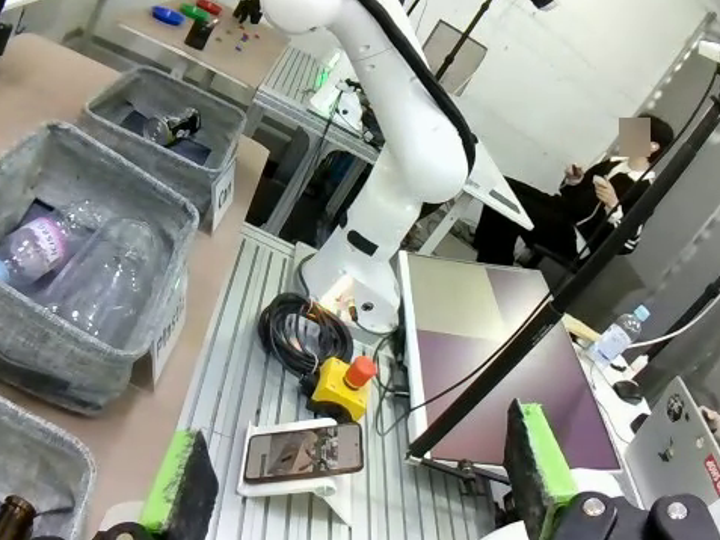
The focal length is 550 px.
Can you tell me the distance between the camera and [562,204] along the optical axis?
2.493 meters

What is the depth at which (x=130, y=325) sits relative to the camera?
0.502 metres

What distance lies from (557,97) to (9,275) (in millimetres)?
3284

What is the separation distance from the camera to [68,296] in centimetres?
49.7

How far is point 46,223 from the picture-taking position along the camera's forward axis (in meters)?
0.509

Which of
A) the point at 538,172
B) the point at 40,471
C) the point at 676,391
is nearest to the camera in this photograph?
the point at 40,471

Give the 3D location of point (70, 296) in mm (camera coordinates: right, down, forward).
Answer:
(-291, 25, 498)

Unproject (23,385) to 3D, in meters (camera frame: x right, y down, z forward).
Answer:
(-0.287, 0.098, 0.399)

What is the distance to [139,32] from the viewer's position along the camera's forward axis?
1590mm

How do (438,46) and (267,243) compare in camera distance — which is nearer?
(267,243)

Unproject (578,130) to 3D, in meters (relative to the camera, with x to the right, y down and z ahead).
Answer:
(1.412, -0.900, 3.262)

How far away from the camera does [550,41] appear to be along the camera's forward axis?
2.953 meters

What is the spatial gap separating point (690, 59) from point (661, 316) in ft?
5.618

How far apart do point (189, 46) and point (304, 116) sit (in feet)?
1.563

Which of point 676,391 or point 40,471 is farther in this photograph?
point 676,391

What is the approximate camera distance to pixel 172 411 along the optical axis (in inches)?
19.18

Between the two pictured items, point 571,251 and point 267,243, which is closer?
point 267,243

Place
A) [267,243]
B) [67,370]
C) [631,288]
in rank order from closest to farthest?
[67,370]
[267,243]
[631,288]

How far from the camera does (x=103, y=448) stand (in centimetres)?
41.4

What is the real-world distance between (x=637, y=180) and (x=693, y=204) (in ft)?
1.851

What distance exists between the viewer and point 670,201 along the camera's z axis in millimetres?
2741

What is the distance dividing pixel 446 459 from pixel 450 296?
0.422 metres

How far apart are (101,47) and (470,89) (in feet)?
7.110
